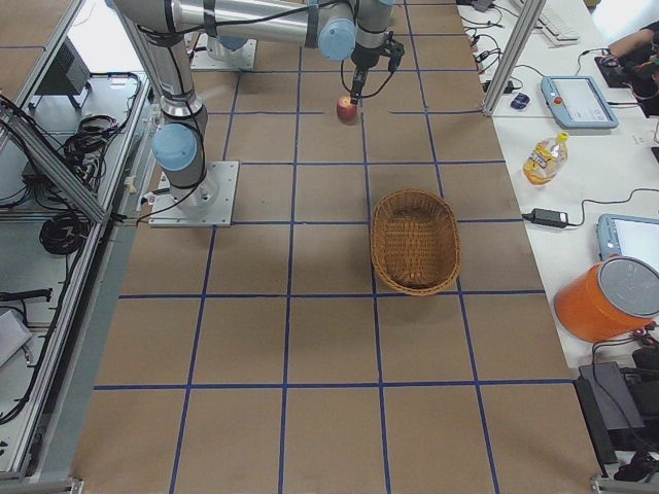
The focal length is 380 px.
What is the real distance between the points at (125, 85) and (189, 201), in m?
1.829
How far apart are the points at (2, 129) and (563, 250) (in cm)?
198.2
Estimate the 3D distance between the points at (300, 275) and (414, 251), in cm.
33.9
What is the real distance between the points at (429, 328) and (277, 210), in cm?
57.5
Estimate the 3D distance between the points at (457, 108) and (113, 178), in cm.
182.5
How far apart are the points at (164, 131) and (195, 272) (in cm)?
40.1
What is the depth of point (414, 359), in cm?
97.5
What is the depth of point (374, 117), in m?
1.408
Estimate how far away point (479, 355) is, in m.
0.976
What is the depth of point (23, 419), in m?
1.504
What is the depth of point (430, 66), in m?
1.558
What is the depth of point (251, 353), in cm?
98.5
